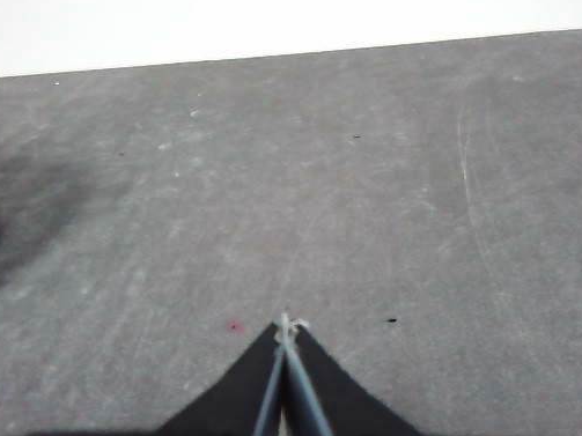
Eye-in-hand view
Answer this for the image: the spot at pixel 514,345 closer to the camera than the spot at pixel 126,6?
yep
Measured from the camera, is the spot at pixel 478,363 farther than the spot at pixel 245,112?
nope
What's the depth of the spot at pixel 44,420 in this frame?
Looks like 249 millimeters.
